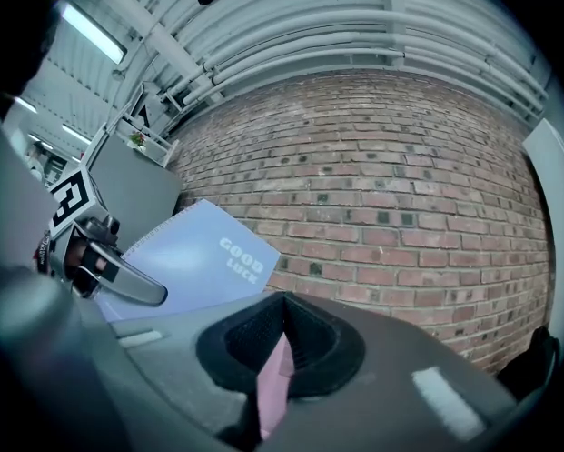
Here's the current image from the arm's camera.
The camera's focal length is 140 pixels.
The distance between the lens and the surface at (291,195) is 50 cm.
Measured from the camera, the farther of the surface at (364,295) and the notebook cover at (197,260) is the surface at (364,295).
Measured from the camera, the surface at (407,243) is 33 cm away.
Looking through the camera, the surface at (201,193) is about 72 cm away.
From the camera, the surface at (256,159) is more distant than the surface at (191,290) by 48 cm.
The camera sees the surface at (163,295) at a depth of 12 cm.
